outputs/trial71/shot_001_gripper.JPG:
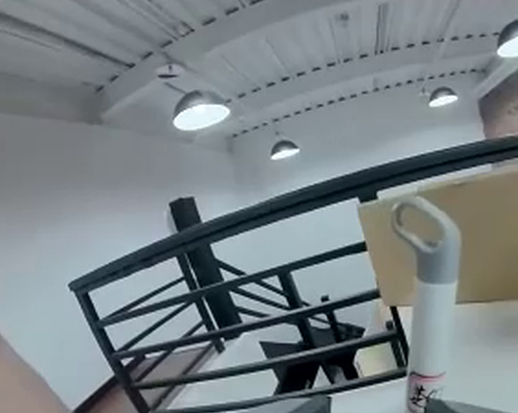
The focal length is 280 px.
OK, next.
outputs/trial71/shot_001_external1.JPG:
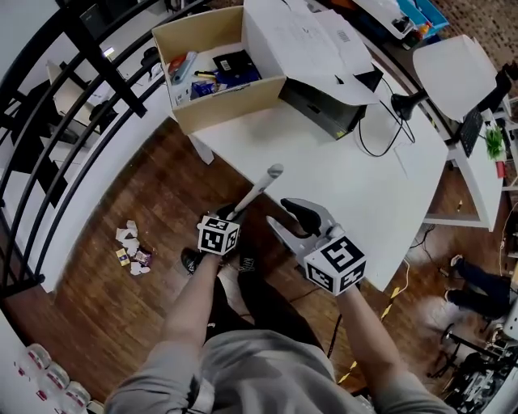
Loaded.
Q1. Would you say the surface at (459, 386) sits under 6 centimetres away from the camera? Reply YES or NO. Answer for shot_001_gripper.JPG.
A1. NO

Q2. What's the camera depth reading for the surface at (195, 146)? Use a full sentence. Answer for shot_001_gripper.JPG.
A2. As far as I can tell, the surface at (195, 146) is 533 centimetres from the camera.

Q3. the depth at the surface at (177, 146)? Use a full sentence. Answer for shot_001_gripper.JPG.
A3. Along the camera's viewing axis, the surface at (177, 146) is 482 centimetres out.

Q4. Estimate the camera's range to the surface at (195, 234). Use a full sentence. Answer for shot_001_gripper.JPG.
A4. The image puts the surface at (195, 234) at a depth of 106 centimetres.

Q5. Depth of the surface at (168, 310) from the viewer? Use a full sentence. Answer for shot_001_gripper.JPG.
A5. The surface at (168, 310) lies at roughly 352 centimetres from the camera.

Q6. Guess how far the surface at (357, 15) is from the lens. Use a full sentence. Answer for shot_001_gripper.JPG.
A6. The z-distance from the camera to the surface at (357, 15) is 301 centimetres.

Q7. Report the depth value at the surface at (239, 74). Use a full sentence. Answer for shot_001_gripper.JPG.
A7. As far as I can tell, the surface at (239, 74) is 406 centimetres from the camera.

